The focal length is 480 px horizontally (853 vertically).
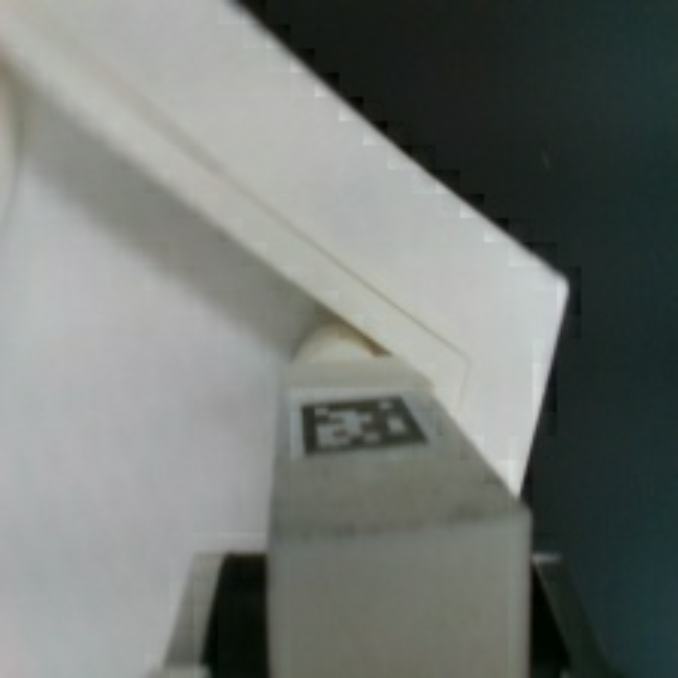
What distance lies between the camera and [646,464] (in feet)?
0.536

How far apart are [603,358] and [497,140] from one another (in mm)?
55

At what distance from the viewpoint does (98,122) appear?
0.130 metres

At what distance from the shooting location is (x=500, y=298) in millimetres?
124

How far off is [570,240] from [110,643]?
6.35 inches

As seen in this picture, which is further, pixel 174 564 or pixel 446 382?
pixel 174 564

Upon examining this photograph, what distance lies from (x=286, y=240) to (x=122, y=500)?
0.073 m

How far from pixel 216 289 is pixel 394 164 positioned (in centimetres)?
5.9

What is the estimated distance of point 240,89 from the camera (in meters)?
0.113

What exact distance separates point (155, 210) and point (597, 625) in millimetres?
164

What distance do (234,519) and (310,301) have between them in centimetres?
4.5

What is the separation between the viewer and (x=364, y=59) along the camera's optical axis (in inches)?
5.60

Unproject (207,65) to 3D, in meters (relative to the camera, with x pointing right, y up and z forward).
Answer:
(-0.032, 0.036, 0.113)

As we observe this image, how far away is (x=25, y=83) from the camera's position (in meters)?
0.132

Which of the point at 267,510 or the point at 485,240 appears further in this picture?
the point at 267,510

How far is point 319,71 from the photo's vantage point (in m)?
0.142

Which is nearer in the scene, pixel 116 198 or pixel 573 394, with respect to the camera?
pixel 116 198

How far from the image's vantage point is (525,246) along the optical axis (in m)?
0.152

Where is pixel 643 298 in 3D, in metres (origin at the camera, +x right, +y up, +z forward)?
(0.099, 0.007, 0.158)

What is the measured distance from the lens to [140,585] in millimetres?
148

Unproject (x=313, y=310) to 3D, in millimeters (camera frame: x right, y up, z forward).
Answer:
(-9, 4, 146)
